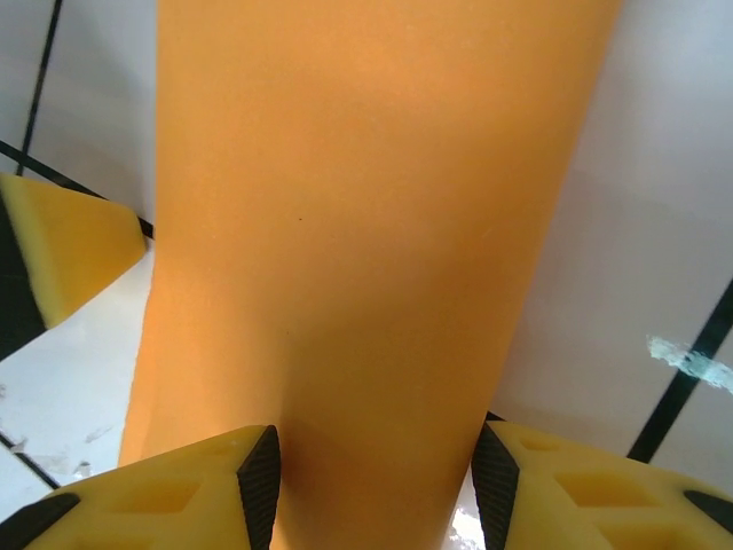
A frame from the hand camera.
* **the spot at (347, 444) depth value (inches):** 4
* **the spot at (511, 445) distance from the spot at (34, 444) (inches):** 7
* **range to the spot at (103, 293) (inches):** 6
